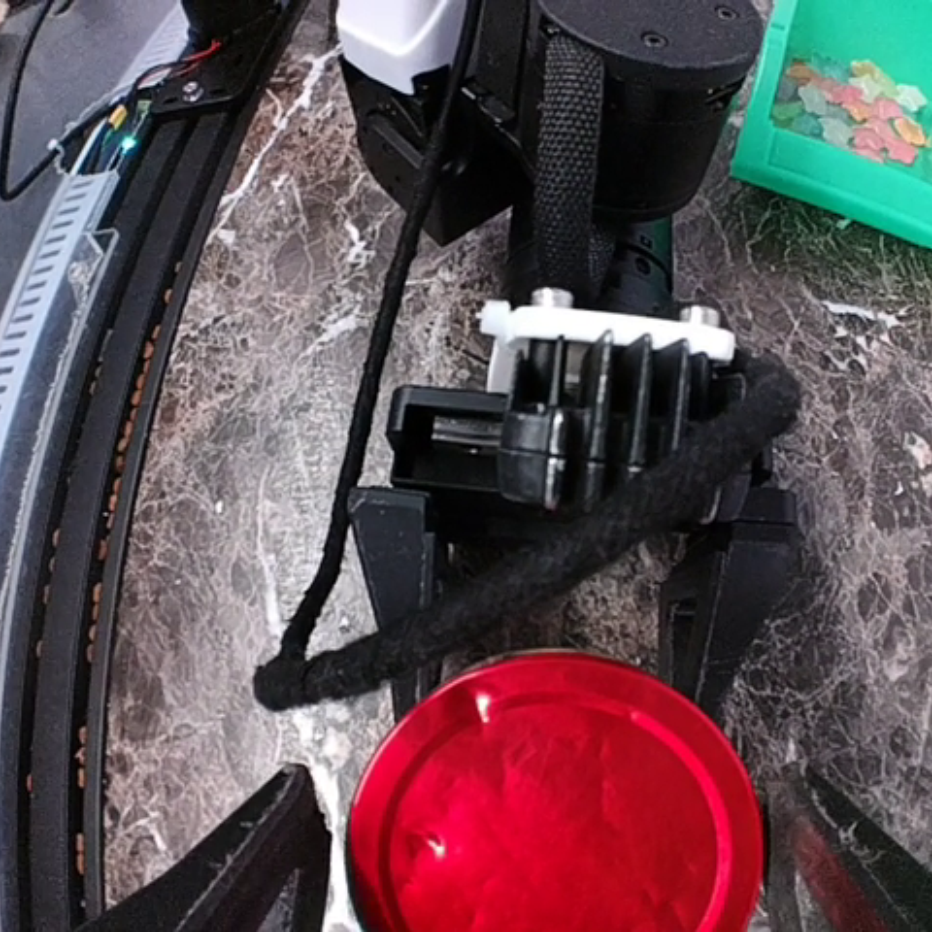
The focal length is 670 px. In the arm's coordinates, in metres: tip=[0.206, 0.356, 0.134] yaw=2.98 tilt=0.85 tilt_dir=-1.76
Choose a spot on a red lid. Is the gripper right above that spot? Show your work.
Red lid: at (554, 795)
Spot straight below the gripper: (545, 804)
Offset right in the image ≈ 0.001 m
Offset up in the image ≈ 0.002 m
Image right, in the arm's axes = (cos(yaw), sin(yaw)) = (cos(2.98), sin(2.98)) = (-0.987, 0.161)
Image up, in the arm's axes = (-sin(yaw), cos(yaw)) = (-0.161, -0.987)
Move = offset right × image right + offset up × image up = 0.001 × (-0.987, 0.161) + 0.002 × (-0.161, -0.987) = (-0.001, -0.002) m
Target = tip + move = (0.206, 0.356) + (-0.001, -0.002) = (0.205, 0.354) m
Distance to move = √((-0.001)² + (-0.002)²) = 0.002 m
Lined up (within 0.02 m)? 0.002 < 0.02, so yes
